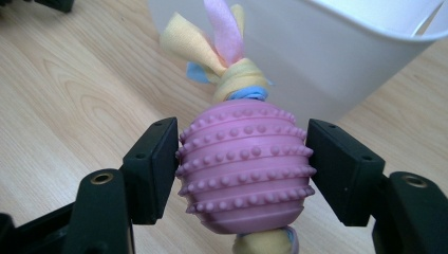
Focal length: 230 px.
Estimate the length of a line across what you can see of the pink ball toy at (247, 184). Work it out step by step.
True size ≈ 4.4 cm
Edge pixels: (237, 99), (253, 231)
Size in pixels = sqrt((253 - 237)^2 + (231 - 99)^2) = 133 px
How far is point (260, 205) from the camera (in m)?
0.069
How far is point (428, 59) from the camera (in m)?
0.300
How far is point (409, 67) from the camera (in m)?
0.293
